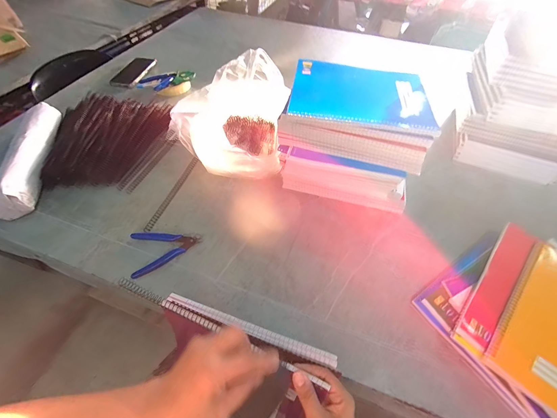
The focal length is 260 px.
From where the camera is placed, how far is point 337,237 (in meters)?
0.50

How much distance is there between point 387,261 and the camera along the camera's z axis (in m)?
0.47

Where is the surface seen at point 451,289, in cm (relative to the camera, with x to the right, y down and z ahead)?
(27.9, 12.9, 42.2)

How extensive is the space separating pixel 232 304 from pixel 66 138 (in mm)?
515

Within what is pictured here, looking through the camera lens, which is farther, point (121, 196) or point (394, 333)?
point (121, 196)

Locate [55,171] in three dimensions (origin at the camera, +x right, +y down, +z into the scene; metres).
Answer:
(-0.460, -0.077, 0.540)

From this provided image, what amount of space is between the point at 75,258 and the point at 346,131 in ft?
1.73

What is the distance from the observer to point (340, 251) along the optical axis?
485 millimetres

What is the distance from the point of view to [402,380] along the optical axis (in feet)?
1.19

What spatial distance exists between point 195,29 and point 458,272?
1258 mm

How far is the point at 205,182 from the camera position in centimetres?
57.7

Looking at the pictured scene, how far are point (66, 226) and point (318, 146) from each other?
1.664ft

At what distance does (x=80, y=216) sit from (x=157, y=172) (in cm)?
16.9

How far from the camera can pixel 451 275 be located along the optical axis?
443 millimetres

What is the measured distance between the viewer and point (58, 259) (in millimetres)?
472

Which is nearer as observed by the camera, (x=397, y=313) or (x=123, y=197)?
(x=397, y=313)

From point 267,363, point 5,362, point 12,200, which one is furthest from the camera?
point 5,362

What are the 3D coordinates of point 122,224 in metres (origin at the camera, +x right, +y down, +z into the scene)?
(-0.305, 0.030, 0.510)

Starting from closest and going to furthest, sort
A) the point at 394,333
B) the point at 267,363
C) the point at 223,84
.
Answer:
1. the point at 267,363
2. the point at 394,333
3. the point at 223,84

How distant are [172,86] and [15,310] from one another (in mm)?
1548

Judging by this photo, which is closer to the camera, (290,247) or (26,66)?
(290,247)

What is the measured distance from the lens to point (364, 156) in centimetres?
45.6

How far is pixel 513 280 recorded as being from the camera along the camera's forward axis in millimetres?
411
